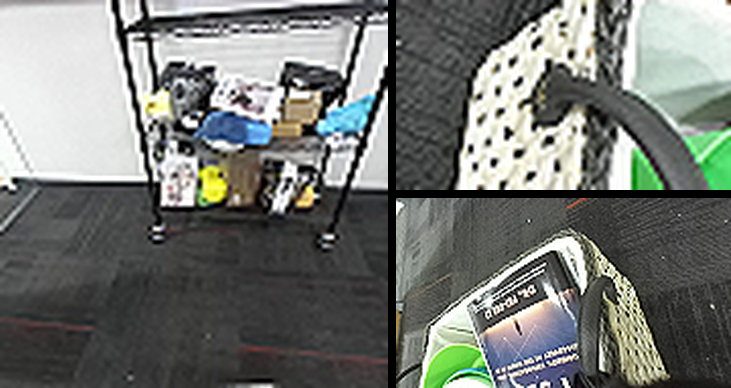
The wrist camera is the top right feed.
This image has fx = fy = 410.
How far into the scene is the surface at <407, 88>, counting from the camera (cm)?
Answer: Approx. 32.7 cm
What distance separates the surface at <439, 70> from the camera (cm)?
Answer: Approx. 34.0 cm
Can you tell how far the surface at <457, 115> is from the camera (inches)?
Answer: Approx. 13.4 in
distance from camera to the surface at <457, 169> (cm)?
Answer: Approx. 33.5 cm
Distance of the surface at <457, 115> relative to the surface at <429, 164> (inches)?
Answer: Approx. 1.7 in
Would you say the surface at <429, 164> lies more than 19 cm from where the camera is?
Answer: Yes
